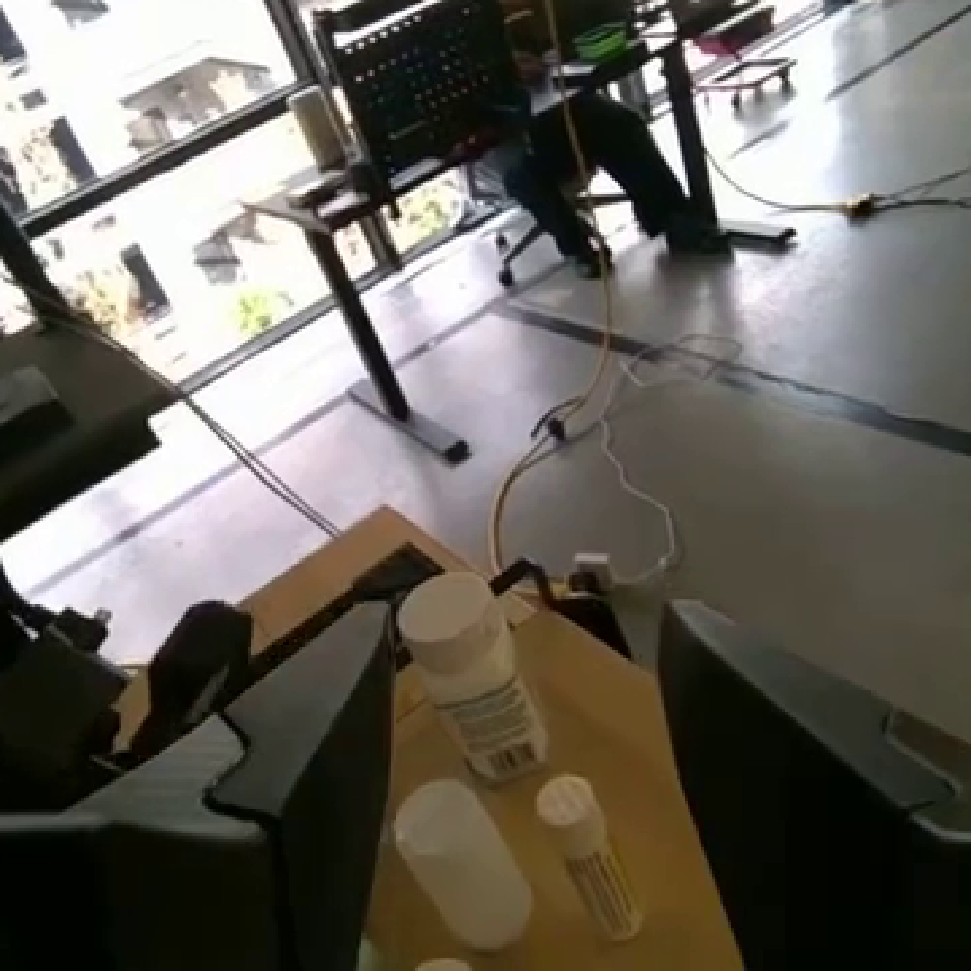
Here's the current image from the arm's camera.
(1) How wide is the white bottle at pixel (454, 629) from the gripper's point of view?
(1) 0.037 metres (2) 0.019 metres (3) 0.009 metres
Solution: 1
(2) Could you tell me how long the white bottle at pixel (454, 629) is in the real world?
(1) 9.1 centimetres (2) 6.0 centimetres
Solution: 1
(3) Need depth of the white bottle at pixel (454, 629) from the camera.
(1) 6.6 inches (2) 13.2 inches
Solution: 2
